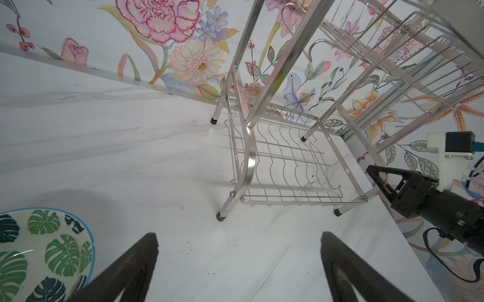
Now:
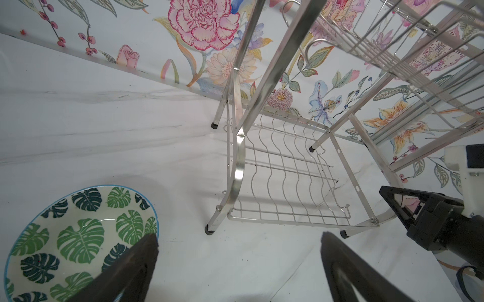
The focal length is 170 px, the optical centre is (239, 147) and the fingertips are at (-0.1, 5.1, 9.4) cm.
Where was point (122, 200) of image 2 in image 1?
[50, 224]
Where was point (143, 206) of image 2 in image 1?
[76, 230]
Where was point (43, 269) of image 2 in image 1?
out of view
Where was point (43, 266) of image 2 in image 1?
out of view
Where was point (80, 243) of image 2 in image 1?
out of view
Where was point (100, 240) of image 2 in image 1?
[20, 277]
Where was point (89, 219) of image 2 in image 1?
[5, 253]
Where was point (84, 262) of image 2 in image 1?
out of view
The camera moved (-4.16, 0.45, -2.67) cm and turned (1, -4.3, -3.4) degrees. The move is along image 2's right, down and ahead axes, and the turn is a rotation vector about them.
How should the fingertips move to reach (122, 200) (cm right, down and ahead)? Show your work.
Match in image 1: (50, 224)
Lens distortion: small
With the camera's turn undone = (50, 224) rotated by (-1, 4.3, 3.4) degrees = (71, 211)
Shift in x = 71 - 122 = -51 px
Pixels from centre = 71 - 239 = -168 px
Depth = (focal length * move right - pixels from centre * move ahead) / shift = (170 * (-4.16) - (-168) * (-2.67)) / (-51) = (-707.2 - 448.56) / (-51) = -1155.76 / (-51) = 22.7 cm
Right of the camera ~ -15.6 cm
Down from the camera ~ 6.7 cm
From the fingertips = (right, down, depth) - fingertips = (-15.6, 6.7, 22.7) - (-0.1, 5.1, 9.4) = (-15.5, 1.6, 13.3) cm
Would the fingertips close on that exact spot? no
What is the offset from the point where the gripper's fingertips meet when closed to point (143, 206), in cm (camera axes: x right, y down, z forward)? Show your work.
Match in image 1: (76, 230)
Lens distortion: small
With the camera's turn undone = (76, 230) rotated by (-1, 4.3, 3.4) degrees = (93, 219)
Shift in x = 93 - 143 = -50 px
Pixels from centre = 93 - 239 = -146 px
Depth = (focal length * move right - pixels from centre * move ahead) / shift = (170 * (-4.16) - (-146) * (-2.67)) / (-50) = (-707.2 - 389.82) / (-50) = -1097.02 / (-50) = 21.9 cm
Right of the camera ~ -12.4 cm
Down from the camera ~ 7.3 cm
From the fingertips = (right, down, depth) - fingertips = (-12.4, 7.3, 21.9) - (-0.1, 5.1, 9.4) = (-12.3, 2.2, 12.5) cm
Would the fingertips close on that exact spot? no
